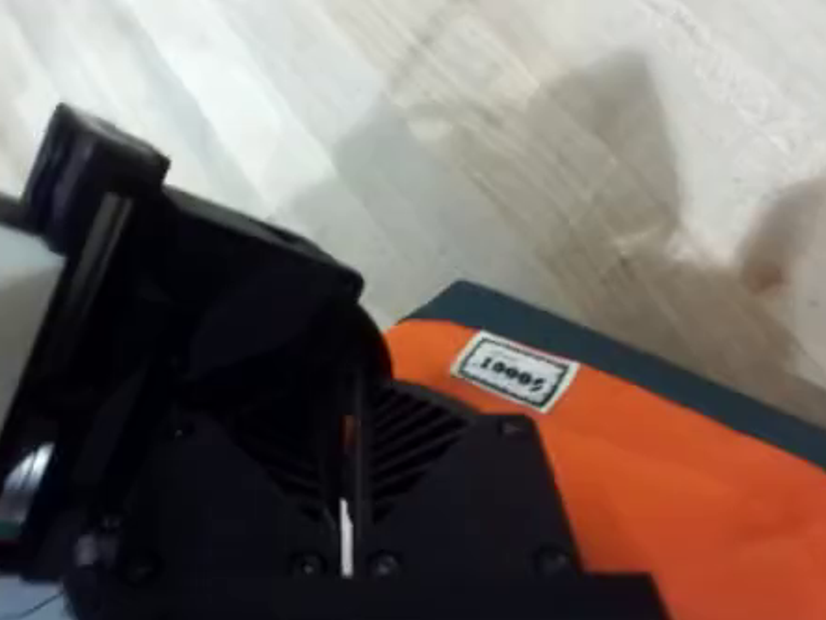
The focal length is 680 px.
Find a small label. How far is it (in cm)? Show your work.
Pixel: (514, 371)
Edge pixels: (464, 351), (565, 389)
Size in the image = √((565 − 464)² + (389 − 351)²) = 108 px
Real size ≈ 3.5 cm
Distance from the camera = focal length × real size / size in the image = 680 × 3.5 / 108 = 22.0 cm
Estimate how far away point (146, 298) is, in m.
0.175
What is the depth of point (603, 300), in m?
0.248
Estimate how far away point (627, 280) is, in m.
0.242
